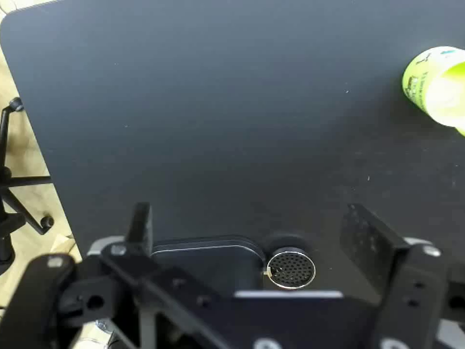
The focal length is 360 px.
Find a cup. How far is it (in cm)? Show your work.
Pixel: (423, 82)
Edge pixels: (438, 122), (460, 48)
Apparent span = √((460 − 438)² + (122 − 48)²) = 77 px
Actual span ≈ 9.5 cm
Depth = focal length × actual span / apparent span = 360 × 9.5 / 77 = 44.4 cm
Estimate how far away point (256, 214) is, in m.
0.689
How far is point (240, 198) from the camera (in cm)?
68.0
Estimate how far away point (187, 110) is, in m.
0.620
